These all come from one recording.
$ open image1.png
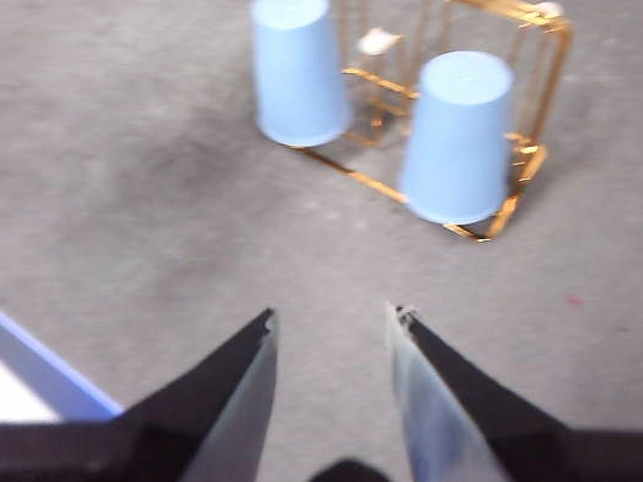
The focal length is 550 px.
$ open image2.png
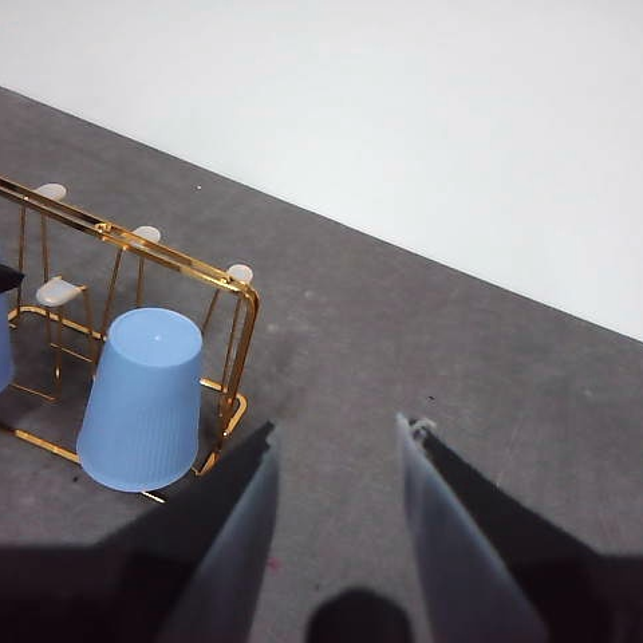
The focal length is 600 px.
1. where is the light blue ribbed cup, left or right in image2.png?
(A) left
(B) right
(A) left
